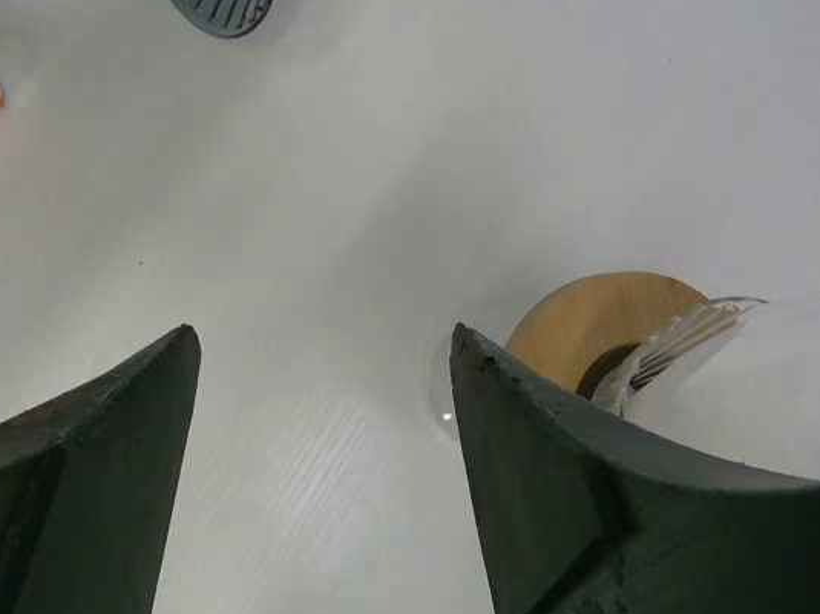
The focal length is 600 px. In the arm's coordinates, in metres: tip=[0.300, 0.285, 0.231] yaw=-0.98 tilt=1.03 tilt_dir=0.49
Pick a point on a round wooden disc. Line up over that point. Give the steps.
Round wooden disc: pixel (601, 314)
Going straight down, the gripper lands at: (266, 346)
Error right in the picture ≈ 0.124 m
Error up in the picture ≈ 0.013 m
Picture right, in the arm's axes = (cos(yaw), sin(yaw)) = (cos(-0.98), sin(-0.98)) = (0.557, -0.830)
Picture up, in the arm's axes = (-sin(yaw), cos(yaw)) = (0.830, 0.557)
Move = error right × picture right + error up × picture up = 0.124 × (0.557, -0.830) + 0.013 × (0.830, 0.557) = (0.080, -0.096) m
Target = tip + move = (0.300, 0.285) + (0.080, -0.096) = (0.380, 0.189) m
Distance to move = √(0.080² + (-0.096)²) = 0.125 m
Lined up to begin with (within 0.02 m)? 0.125 ≥ 0.02, so no
